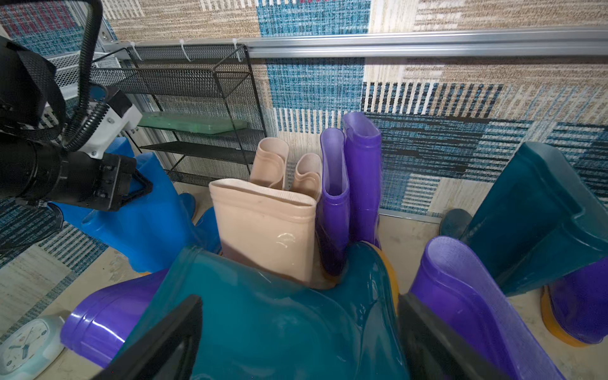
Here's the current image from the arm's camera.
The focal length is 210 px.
**Question:** In this picture, how far from the camera is pixel (x=256, y=173)? Roughly is fine.
**Answer:** About 40 cm

**Question:** In this picture, how far from the camera is pixel (x=310, y=111)? Roughly is fine.
**Answer:** About 53 cm

**Question:** In this picture, how far from the camera is pixel (x=478, y=62)? Roughly is fine.
**Answer:** About 38 cm

**Question:** In this picture, how far from the camera is pixel (x=121, y=58)? Roughly is fine.
**Answer:** About 52 cm

**Question:** In this picture, how far from the camera is pixel (x=411, y=52)? Roughly is fine.
**Answer:** About 37 cm

**Question:** In this picture, how far from the camera is pixel (x=94, y=125)? Roughly is fine.
**Answer:** About 25 cm

